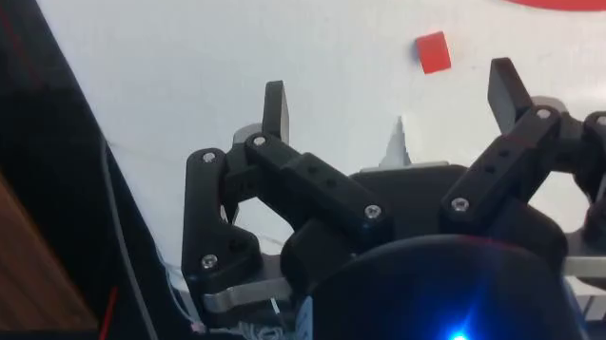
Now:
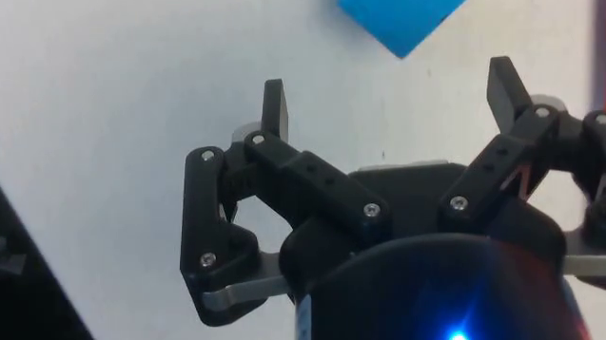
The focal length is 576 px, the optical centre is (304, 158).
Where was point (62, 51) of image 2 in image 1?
out of view
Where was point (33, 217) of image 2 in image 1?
out of view
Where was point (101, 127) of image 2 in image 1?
out of view
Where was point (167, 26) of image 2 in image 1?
out of view
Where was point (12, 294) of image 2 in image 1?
out of view
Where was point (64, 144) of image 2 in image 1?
out of view
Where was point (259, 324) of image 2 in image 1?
[203, 46]
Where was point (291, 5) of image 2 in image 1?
out of view
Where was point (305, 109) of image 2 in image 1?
out of view
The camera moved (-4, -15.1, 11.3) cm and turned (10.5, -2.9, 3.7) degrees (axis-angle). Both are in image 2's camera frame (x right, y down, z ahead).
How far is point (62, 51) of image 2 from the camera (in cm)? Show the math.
Match in image 1: out of view, so can't triangulate
Estimated depth ≈ 38.1 cm
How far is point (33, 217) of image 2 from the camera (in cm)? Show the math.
Match in image 1: out of view, so can't triangulate
Estimated depth ≈ 46.2 cm
